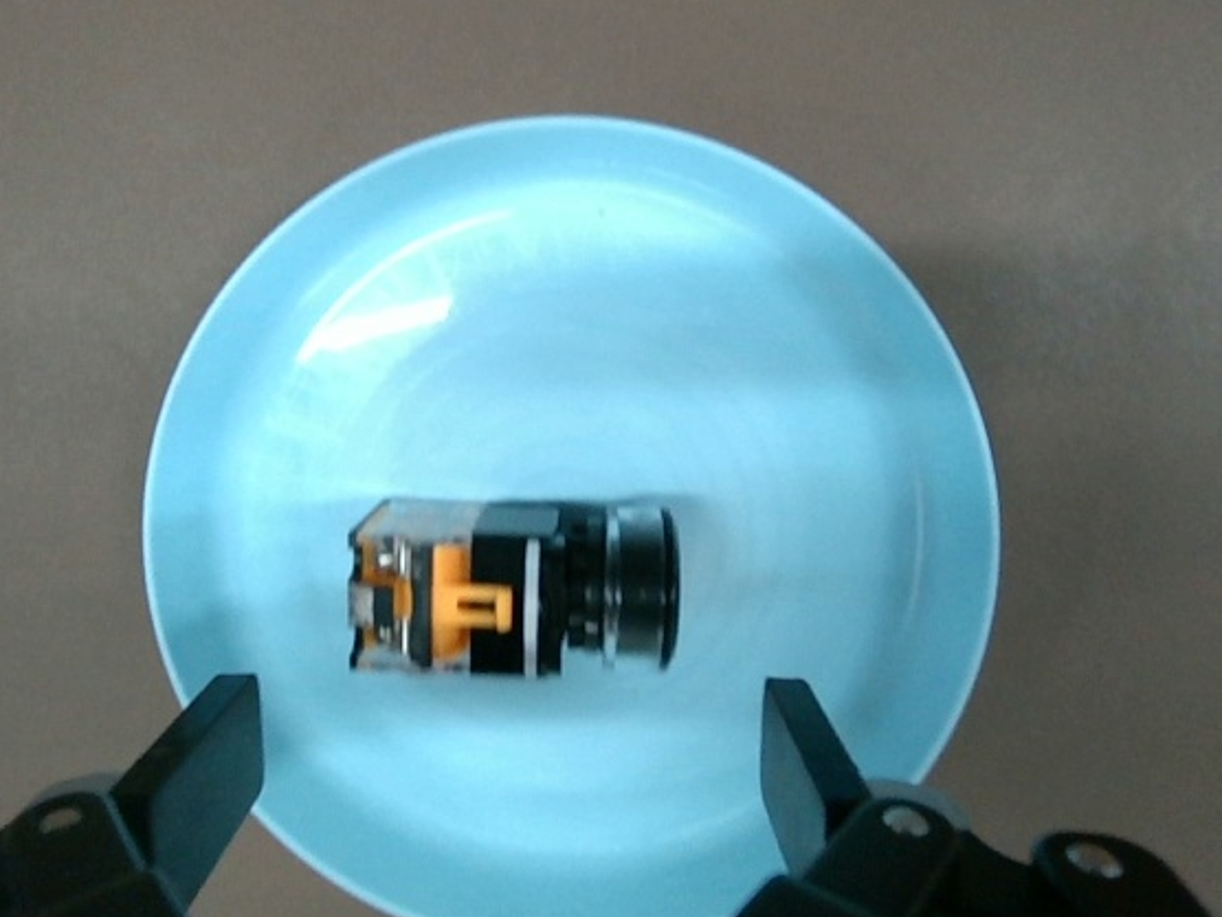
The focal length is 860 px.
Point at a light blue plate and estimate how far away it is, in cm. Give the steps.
Position in the image: (530, 306)
Endpoints: (146, 518), (996, 518)
Size in the image = 996 - 146 = 850 px
Actual size ≈ 18.3 cm
Depth = focal length × actual size / size in the image = 860 × 18.3 / 850 = 18.5 cm
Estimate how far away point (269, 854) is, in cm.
21.4
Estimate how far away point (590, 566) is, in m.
0.17
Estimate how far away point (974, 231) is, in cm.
19.2
